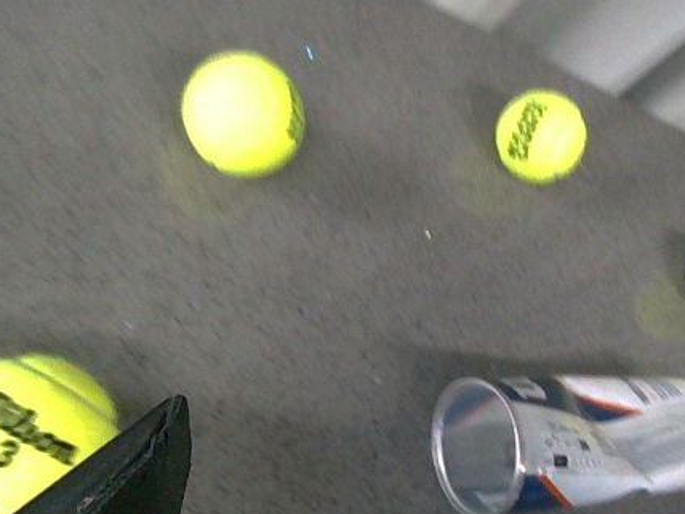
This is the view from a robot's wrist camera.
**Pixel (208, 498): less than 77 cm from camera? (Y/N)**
Y

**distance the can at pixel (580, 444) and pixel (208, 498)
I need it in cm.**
20.1 cm

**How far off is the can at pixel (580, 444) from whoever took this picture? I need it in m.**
0.342 m

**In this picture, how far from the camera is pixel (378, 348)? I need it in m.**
0.393 m

